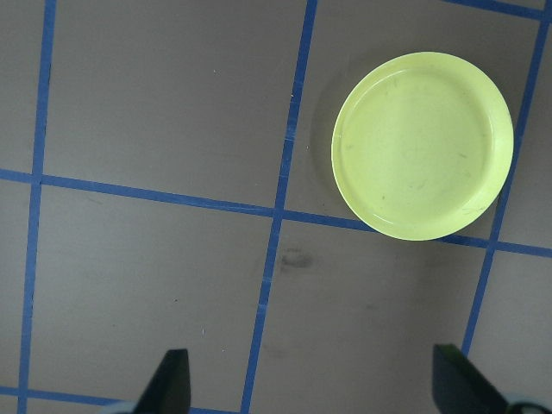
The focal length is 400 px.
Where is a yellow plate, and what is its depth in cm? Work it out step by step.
Position in the image: (423, 142)
Edges: (422, 53), (422, 239)
Apparent size = 239 - 53 = 186 px
Actual size ≈ 18.5 cm
Depth = focal length * actual size / apparent size = 400 * 18.5 / 186 = 39.8 cm
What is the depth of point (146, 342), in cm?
43.3
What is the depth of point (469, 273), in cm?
44.0
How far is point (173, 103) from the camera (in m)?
0.391
